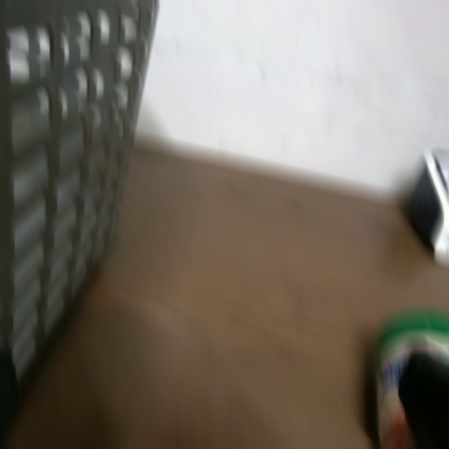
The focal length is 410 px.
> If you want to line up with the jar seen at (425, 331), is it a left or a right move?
right
